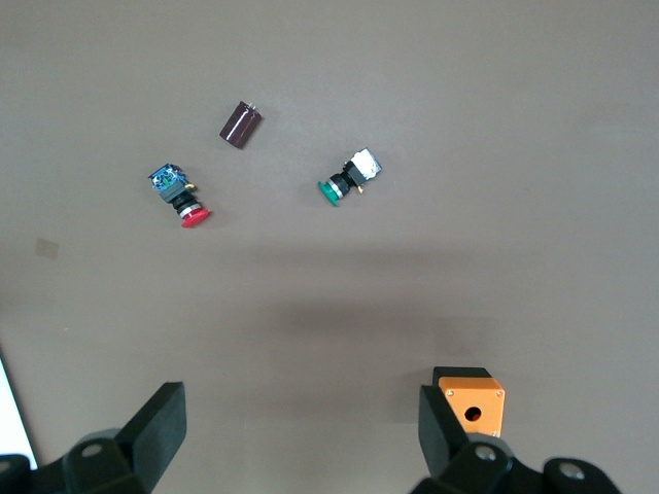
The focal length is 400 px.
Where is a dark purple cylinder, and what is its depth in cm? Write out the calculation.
Location: (241, 124)
Opposite edges: (229, 142), (253, 106)
Apparent span = √((253 - 229)² + (142 - 106)²) = 43 px
Physical span ≈ 5.3 cm
Depth = focal length × physical span / apparent span = 400 × 5.3 / 43 = 49.3 cm
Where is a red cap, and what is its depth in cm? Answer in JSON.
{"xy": [196, 216], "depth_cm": 50.8}
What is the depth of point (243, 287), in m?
0.55
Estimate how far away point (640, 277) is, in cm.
54.7
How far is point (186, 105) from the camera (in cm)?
51.0
